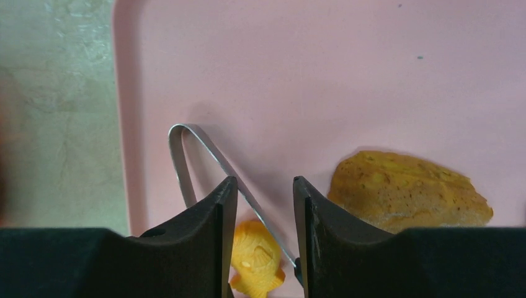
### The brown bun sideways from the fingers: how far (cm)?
Right 7.9 cm.

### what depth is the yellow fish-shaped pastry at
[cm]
~17.2 cm.

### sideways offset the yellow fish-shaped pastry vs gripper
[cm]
Left 0.6 cm.

